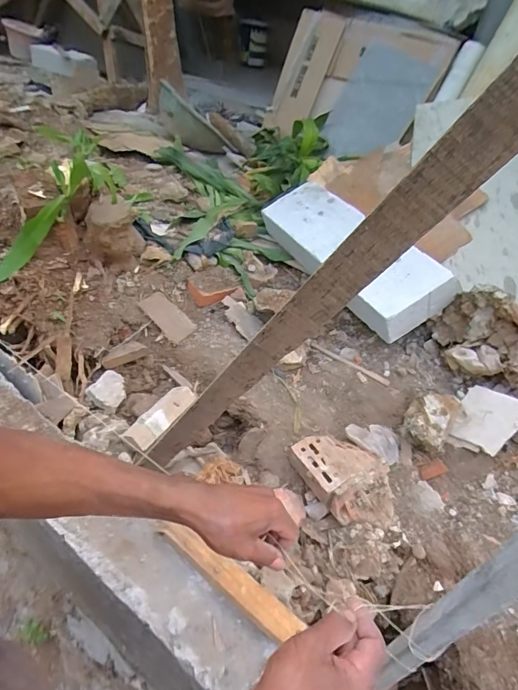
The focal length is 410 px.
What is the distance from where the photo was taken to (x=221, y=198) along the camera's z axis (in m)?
1.343

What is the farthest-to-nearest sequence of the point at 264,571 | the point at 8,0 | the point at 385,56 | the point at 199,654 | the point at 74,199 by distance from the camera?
the point at 8,0
the point at 385,56
the point at 74,199
the point at 264,571
the point at 199,654

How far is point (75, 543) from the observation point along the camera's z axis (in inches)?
25.82

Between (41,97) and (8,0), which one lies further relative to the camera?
(8,0)

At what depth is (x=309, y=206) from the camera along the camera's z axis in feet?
3.817

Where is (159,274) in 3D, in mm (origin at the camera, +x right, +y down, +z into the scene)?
(-259, -184, 1058)

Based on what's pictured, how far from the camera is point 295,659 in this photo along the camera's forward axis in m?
0.337

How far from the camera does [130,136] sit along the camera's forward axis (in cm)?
144.7

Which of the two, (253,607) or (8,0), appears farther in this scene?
(8,0)

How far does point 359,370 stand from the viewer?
0.964 m

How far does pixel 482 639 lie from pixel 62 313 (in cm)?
99.7

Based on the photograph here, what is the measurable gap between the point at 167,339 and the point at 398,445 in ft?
1.899

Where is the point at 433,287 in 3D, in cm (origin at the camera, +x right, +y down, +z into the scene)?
(38.0, -12.5, 88.4)

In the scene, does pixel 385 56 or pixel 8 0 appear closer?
pixel 385 56

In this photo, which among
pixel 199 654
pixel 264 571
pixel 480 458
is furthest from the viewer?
pixel 480 458

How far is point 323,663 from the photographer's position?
0.339 metres

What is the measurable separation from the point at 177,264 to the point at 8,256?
38.6cm

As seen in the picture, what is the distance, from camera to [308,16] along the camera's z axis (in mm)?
1412

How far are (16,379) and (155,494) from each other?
2.145 ft

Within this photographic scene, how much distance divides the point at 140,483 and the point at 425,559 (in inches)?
20.89

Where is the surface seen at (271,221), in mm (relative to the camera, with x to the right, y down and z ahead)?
(36, -368, 1206)

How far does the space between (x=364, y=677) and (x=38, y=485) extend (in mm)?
332

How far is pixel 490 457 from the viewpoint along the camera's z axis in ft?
2.606
